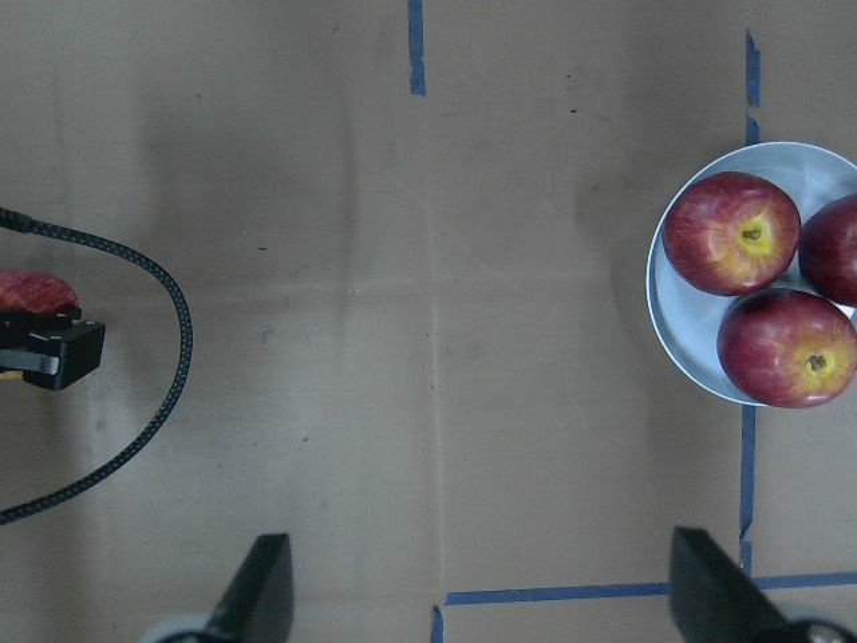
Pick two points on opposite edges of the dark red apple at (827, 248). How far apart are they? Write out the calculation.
Actual size ≈ 6.0 cm
Edge pixels: (827, 205), (827, 296)
Size in the image = 296 - 205 = 91 px
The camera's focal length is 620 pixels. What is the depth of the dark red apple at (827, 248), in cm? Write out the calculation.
Depth = focal length * actual size / size in the image = 620 * 6.0 / 91 = 40.9 cm
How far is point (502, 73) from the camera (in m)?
0.429
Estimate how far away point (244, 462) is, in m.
0.452
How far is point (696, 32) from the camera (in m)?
0.429
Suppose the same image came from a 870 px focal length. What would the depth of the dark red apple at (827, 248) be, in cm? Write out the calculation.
Depth = focal length * actual size / size in the image = 870 * 6.0 / 91 = 57.4 cm
